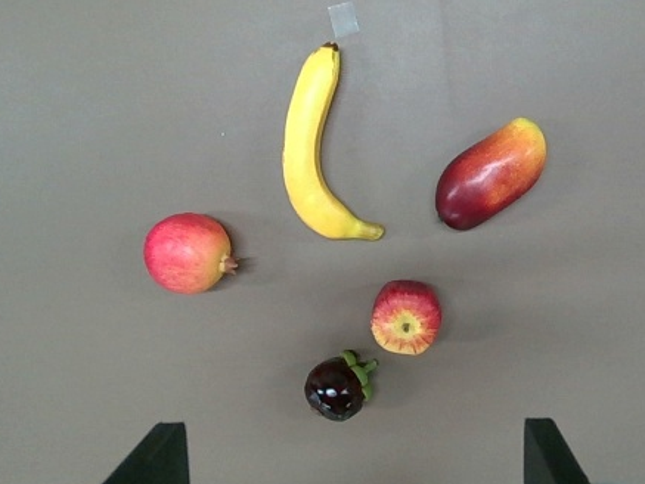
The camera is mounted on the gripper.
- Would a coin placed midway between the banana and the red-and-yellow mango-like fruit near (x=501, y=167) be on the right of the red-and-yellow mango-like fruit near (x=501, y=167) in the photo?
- no
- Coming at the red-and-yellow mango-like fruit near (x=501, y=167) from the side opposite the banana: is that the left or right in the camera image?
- right
